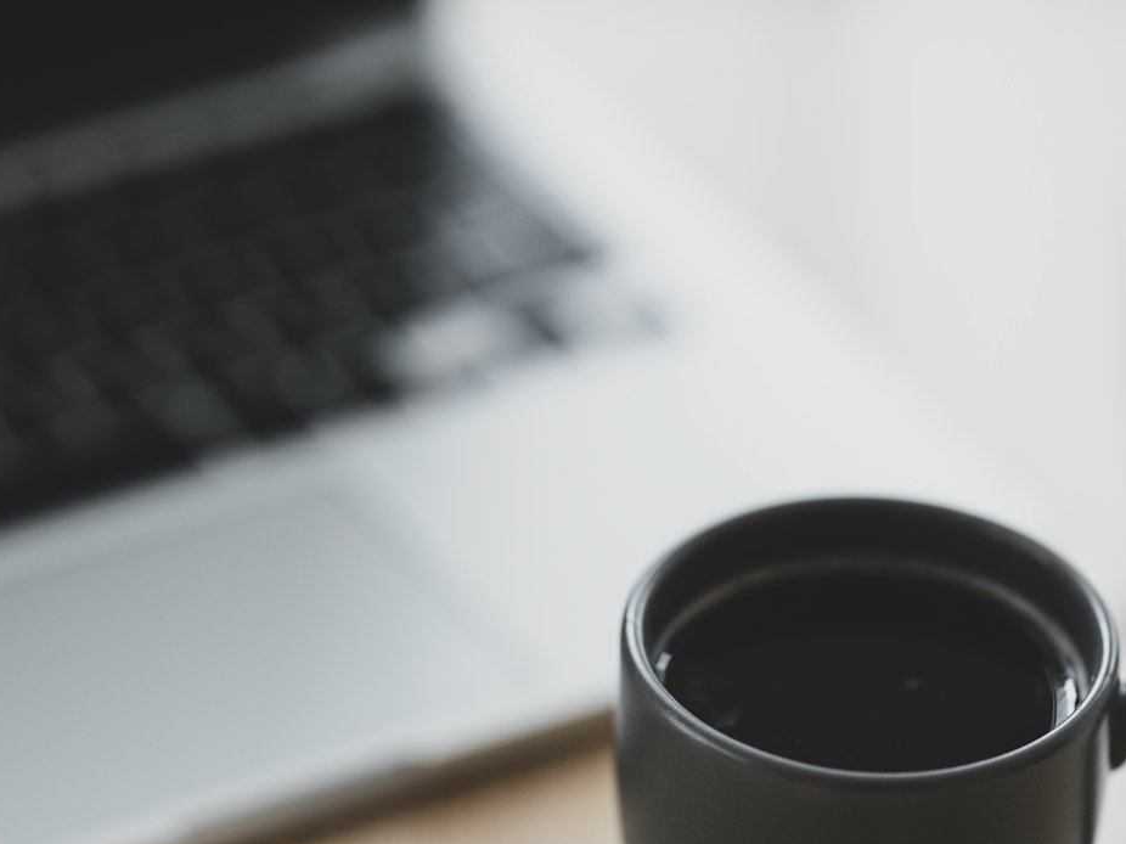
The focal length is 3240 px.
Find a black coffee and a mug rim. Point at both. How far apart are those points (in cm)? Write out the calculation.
Black coffee: pixel (870, 670), depth ≈ 55.5 cm
Mug rim: pixel (860, 776), depth ≈ 51.4 cm
Offset in the image plane ≈ 1.9 cm
Depth offset = 55.5 − 51.4 = 4.1 cm
Distance = √(offset in the image plane² + depth offset²) = √(1.9² + 4.1²) = 4.5 cm
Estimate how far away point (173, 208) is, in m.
0.78
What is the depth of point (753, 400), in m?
0.73
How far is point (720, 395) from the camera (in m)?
0.73
